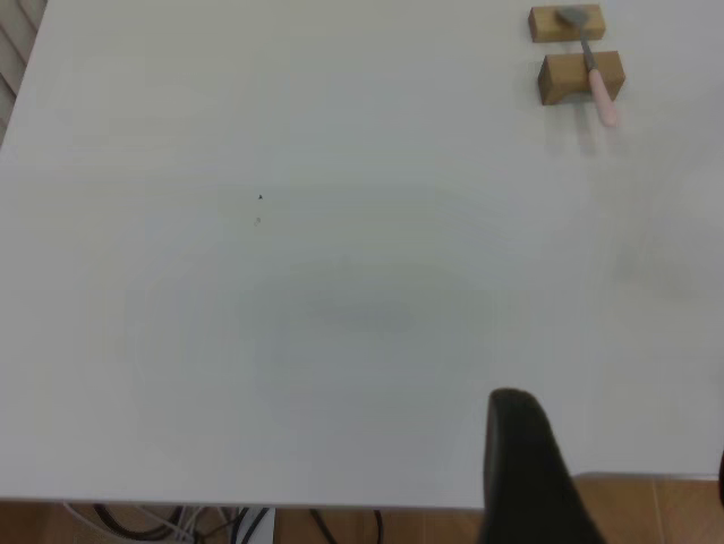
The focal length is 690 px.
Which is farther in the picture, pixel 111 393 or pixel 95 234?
pixel 95 234

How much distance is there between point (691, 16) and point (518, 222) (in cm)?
28.2

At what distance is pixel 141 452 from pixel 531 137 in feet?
1.260

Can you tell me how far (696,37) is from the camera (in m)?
0.624

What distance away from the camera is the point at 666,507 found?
128.5 centimetres

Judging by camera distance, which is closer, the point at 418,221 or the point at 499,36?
the point at 418,221

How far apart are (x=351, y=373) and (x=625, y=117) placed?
319 mm

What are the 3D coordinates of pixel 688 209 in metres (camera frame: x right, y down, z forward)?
(0.253, -0.049, 0.540)

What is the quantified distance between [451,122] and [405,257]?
0.136m

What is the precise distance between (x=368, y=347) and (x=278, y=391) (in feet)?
0.230

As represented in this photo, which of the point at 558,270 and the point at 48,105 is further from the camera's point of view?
the point at 48,105

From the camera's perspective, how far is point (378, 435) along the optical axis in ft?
1.516

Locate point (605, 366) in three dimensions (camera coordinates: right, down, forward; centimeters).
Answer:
(16.9, 6.6, 48.2)

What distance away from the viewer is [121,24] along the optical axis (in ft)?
2.110

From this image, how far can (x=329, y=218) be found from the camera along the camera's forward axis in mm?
542

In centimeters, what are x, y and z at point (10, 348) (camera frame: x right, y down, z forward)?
(-24.7, 5.4, 49.5)

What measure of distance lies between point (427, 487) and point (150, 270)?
256mm

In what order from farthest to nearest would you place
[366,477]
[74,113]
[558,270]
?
1. [74,113]
2. [558,270]
3. [366,477]

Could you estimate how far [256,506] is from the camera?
44.6 centimetres

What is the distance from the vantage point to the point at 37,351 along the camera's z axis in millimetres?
494

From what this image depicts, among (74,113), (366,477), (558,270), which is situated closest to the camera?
(366,477)

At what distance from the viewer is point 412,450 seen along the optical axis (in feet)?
1.500

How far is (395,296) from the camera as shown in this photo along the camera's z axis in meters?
0.509
